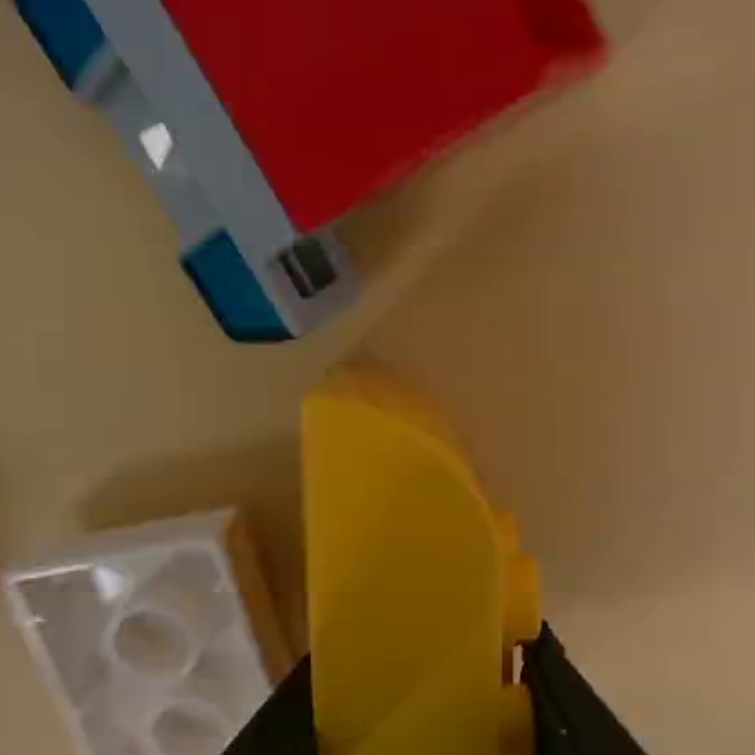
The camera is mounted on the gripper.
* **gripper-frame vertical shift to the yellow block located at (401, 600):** 2.8 centimeters up
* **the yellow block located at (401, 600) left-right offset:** 0.3 centimeters left
